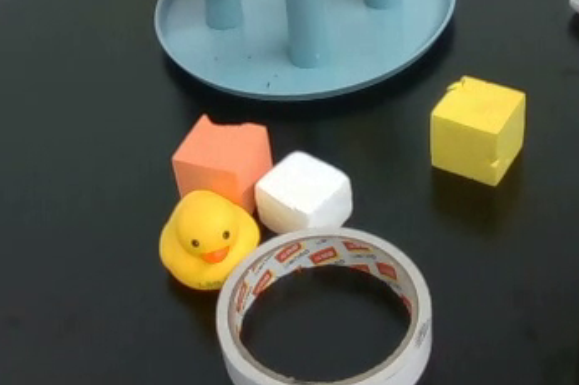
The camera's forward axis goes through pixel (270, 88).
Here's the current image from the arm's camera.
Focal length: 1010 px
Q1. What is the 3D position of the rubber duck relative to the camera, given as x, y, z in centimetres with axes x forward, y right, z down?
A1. (46.7, -2.9, 6.7)

